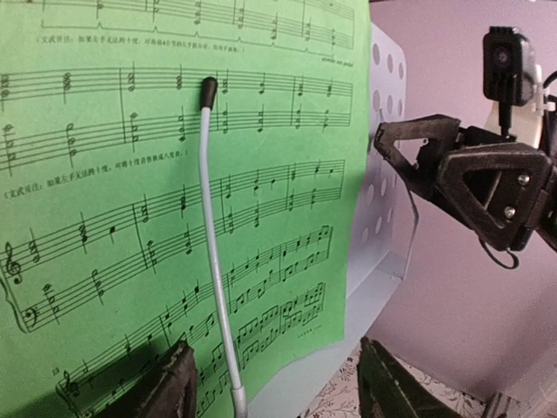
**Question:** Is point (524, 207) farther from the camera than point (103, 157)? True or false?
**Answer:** True

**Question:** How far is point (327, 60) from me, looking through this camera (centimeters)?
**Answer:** 14

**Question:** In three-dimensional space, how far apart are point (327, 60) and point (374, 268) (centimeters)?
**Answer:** 26

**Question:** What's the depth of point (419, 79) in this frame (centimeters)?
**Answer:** 60

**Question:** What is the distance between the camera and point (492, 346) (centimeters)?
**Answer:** 54

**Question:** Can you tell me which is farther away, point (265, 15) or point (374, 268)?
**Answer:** point (374, 268)

